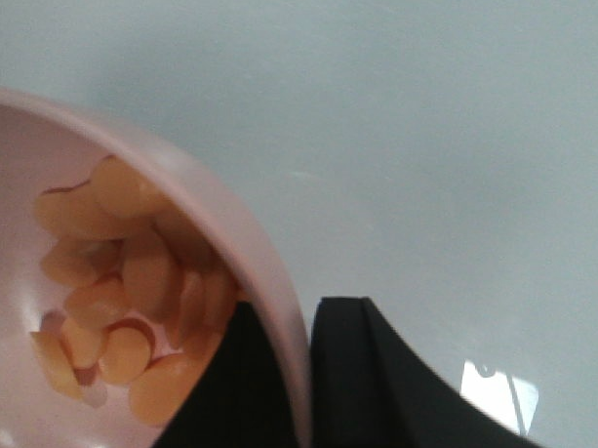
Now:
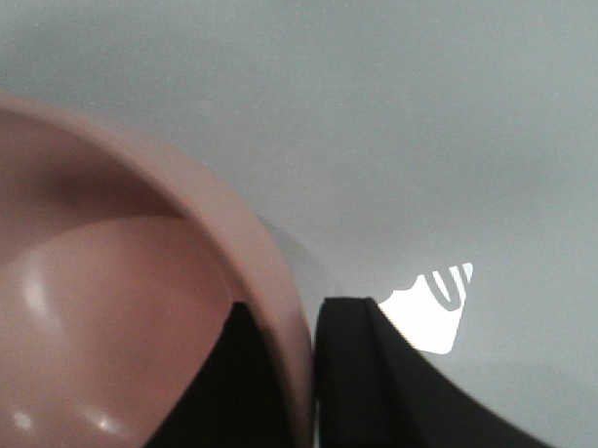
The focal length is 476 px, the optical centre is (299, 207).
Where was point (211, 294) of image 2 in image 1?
hidden
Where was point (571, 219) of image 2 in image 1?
out of view
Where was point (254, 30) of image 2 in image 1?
[486, 204]
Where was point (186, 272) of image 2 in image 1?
hidden
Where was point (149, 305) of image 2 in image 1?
hidden
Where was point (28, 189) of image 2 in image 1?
hidden
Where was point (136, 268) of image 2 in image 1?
hidden
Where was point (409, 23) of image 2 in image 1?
out of view
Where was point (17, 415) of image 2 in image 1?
out of view
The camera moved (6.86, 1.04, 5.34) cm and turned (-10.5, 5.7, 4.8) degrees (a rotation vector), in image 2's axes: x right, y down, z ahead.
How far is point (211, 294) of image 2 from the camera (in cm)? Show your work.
Same point in image 1: hidden, so can't triangulate
Depth by eye ≈ 14.9 cm
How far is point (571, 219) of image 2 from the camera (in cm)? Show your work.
Same point in image 1: out of view, so can't triangulate
Depth by eye ≈ 14.3 cm
